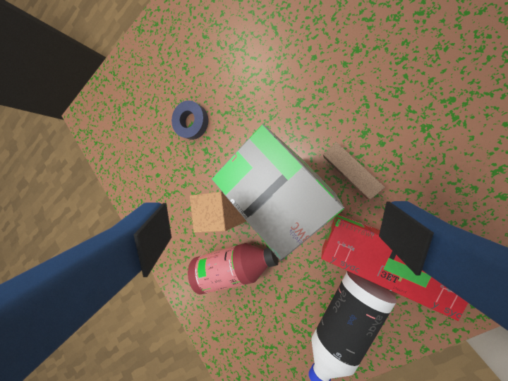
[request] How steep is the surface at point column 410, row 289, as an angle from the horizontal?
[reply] 0 degrees
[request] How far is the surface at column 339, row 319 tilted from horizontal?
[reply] 38 degrees
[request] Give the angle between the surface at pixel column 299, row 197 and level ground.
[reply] 0 degrees
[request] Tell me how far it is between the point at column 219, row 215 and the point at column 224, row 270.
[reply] 11.1 centimeters
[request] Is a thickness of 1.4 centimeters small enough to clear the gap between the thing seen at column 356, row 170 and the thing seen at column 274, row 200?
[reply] yes
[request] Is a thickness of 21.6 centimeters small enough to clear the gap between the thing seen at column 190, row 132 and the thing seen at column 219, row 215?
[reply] no
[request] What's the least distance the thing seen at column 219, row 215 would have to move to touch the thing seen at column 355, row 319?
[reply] 16.6 centimeters
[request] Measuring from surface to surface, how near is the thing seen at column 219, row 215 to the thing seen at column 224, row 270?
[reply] 3.7 centimeters
